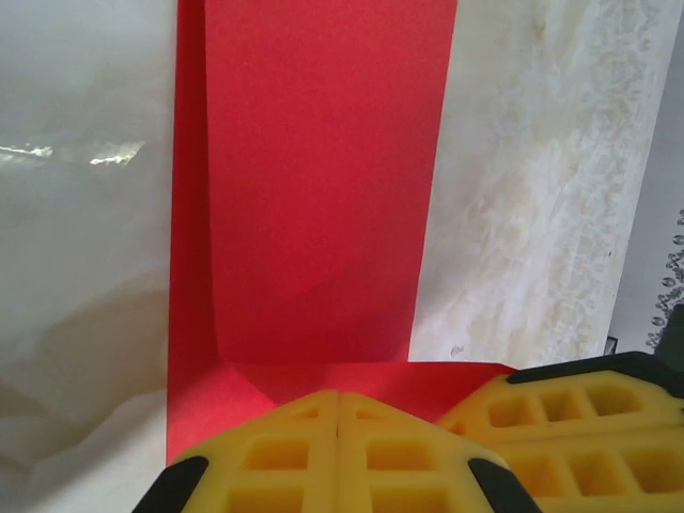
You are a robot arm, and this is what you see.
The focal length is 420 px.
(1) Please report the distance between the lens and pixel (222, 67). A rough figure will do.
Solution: Depth: 9 centimetres.
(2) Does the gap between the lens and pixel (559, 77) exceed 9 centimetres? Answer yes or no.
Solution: yes
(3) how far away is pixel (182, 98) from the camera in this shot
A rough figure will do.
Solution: The depth is 8 centimetres.
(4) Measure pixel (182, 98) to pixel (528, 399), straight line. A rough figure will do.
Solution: 10 centimetres or so.
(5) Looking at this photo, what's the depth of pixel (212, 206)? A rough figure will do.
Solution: About 9 centimetres.
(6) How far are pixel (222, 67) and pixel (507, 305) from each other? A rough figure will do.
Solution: Roughly 21 centimetres in a straight line.
